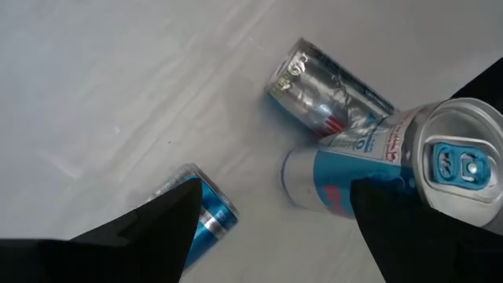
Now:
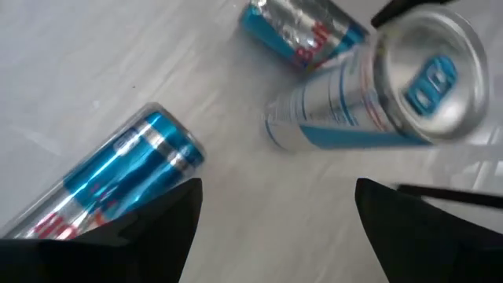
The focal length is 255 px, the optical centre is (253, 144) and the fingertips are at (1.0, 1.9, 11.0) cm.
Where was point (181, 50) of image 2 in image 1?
[213, 109]
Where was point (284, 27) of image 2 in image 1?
[307, 98]
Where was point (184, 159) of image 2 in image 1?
[217, 222]
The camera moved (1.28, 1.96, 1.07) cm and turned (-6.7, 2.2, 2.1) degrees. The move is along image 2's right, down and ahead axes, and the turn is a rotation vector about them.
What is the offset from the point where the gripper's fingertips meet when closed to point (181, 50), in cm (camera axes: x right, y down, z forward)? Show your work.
Same point in image 1: (213, 109)
Lens distortion: small
Without the rotation = (213, 109) rotated by (6.7, -2.2, -2.1) degrees = (200, 79)
Parallax in y = 79 - 50 = 29 px
Pixels from centre = 79 - 144 = -65 px
Depth = (focal length · move down - pixels from centre · move ahead) / parallax = (255 · 1.96 - (-65) · 1.07) / 29 = (499.8 - (-69.55)) / 29 = 569.35 / 29 = 19.6 cm
Right of the camera = (x - centre x) · depth / focal length = (181 - 253) · 19.6 / 255 = -5.5 cm
Down from the camera = (y - centre y) · depth / focal length = (50 - 144) · 19.6 / 255 = -7.2 cm
Offset = (right, down, depth) - fingertips = (-5.5, -7.2, 19.6) - (1.0, 1.9, 11.0) = (-6.5, -9.1, 8.6) cm
Between the fingers? no
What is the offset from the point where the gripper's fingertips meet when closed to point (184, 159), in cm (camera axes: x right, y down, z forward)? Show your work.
Same point in image 1: (217, 222)
Lens distortion: small
Without the rotation = (217, 222) rotated by (6.7, -2.2, -2.1) degrees = (210, 192)
Parallax in y = 192 - 159 = 33 px
Pixels from centre = 192 - 144 = 48 px
Depth = (focal length · move down - pixels from centre · move ahead) / parallax = (255 · 1.96 - 48 · 1.07) / 33 = (499.8 - 51.36) / 33 = 448.44 / 33 = 13.6 cm
Right of the camera = (x - centre x) · depth / focal length = (184 - 253) · 13.6 / 255 = -3.7 cm
Down from the camera = (y - centre y) · depth / focal length = (159 - 144) · 13.6 / 255 = 0.8 cm
Offset = (right, down, depth) - fingertips = (-3.7, 0.8, 13.6) - (1.0, 1.9, 11.0) = (-4.7, -1.1, 2.6) cm
Between the fingers? no
